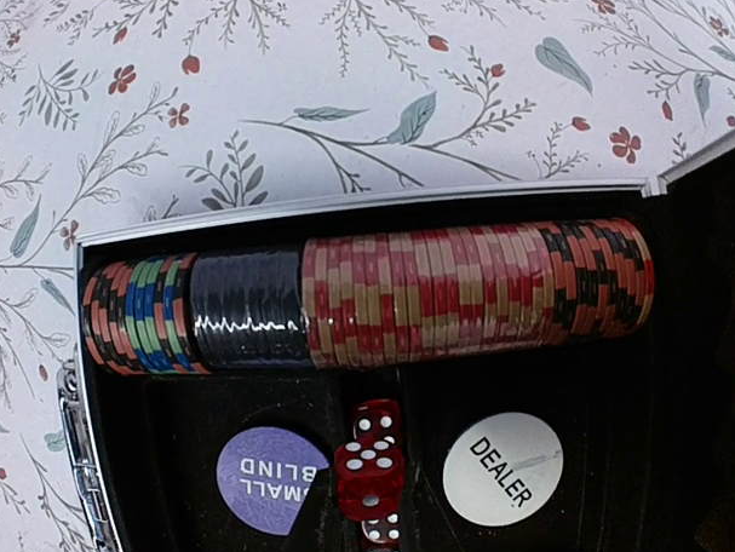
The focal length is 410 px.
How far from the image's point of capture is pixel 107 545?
14.0 cm

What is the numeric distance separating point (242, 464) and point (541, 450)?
0.367 feet

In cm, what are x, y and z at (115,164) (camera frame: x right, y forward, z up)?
(-11.4, 15.8, 5.1)

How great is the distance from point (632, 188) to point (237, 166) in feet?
0.48

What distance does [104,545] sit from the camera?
0.459 ft

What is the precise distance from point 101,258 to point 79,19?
0.546ft

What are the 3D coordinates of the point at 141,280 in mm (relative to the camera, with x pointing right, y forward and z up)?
(-68, 111, -1)

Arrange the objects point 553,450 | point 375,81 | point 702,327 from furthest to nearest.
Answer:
1. point 375,81
2. point 553,450
3. point 702,327

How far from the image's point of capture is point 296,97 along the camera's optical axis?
6.16 inches

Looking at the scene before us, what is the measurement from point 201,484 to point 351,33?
19.9cm

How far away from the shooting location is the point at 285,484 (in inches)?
5.43

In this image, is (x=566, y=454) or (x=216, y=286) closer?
(x=216, y=286)

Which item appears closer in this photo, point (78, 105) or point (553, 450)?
point (553, 450)

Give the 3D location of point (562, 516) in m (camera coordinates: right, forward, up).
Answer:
(0.078, 0.134, -0.097)

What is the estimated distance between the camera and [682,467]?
0.327 feet

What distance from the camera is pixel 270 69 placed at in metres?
0.16

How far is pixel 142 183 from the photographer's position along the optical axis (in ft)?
0.52

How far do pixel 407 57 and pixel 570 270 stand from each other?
11.1cm

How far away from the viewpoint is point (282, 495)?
0.14 m

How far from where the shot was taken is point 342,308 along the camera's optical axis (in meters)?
0.11

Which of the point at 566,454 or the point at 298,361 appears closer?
the point at 298,361

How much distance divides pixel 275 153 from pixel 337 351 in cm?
8.7

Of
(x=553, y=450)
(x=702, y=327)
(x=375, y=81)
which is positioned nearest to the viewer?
(x=702, y=327)
